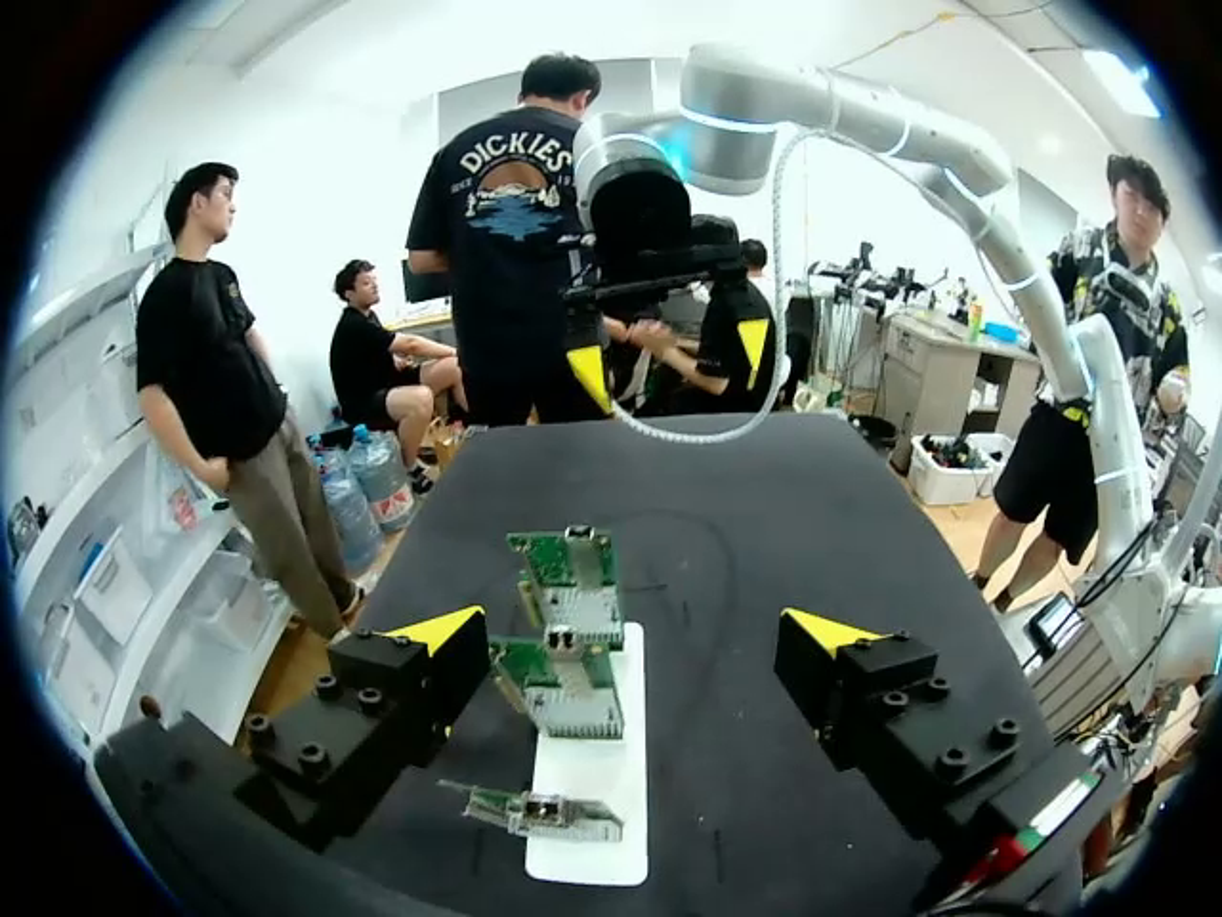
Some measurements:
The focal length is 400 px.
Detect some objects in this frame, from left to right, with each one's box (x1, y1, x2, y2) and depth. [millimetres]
large plastic water bottle: [313, 451, 382, 577]; 1358 mm
large plastic water bottle: [349, 424, 412, 533]; 1460 mm
green circuit board: [506, 525, 617, 588]; 242 mm
grey cabinet: [878, 315, 1041, 468]; 1437 mm
white storage bin: [909, 436, 995, 506]; 1444 mm

